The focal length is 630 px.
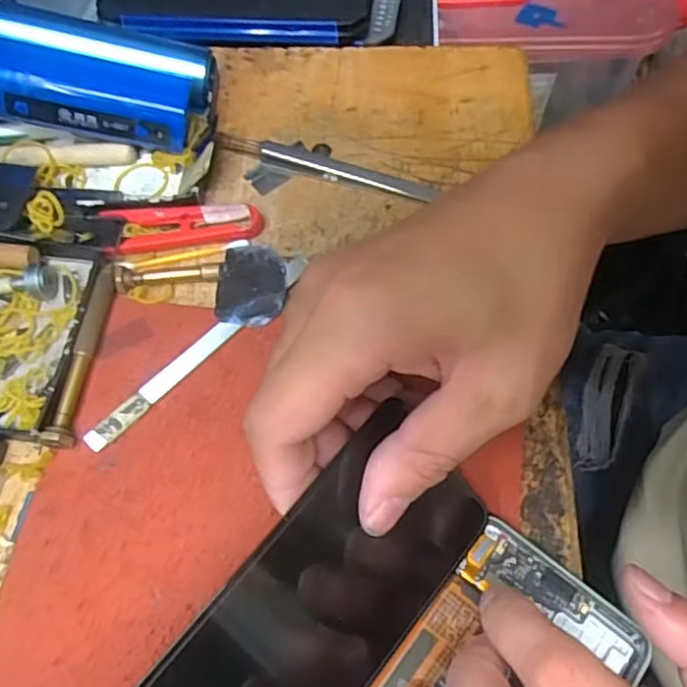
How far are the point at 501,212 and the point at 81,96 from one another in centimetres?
22.8

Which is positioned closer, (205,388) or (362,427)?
(362,427)

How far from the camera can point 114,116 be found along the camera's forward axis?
1.030 feet

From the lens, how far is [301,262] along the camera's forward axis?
1.004ft

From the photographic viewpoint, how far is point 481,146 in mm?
342

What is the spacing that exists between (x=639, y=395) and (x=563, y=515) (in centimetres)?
21.7

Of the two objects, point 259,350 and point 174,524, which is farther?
point 259,350

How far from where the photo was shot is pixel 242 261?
0.305 m

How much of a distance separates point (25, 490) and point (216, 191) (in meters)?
0.174

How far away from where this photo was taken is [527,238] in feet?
0.611

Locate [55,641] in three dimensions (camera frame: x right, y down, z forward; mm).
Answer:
(-109, 113, 238)

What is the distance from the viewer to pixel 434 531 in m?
0.256

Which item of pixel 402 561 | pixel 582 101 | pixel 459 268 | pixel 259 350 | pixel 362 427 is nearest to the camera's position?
pixel 459 268

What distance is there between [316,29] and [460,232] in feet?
0.849

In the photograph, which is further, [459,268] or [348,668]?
[348,668]

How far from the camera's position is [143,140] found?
0.326 m

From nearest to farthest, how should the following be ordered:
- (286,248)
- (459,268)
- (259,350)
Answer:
1. (459,268)
2. (259,350)
3. (286,248)

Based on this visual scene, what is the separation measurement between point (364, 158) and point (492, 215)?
0.547 feet

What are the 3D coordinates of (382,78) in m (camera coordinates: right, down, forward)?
(0.023, -0.155, 0.367)

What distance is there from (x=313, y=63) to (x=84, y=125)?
0.137 m

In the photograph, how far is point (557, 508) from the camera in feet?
0.845

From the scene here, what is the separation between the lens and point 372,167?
1.110 feet

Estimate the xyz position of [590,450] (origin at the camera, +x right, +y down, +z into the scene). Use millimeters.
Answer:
(173, 75, 442)
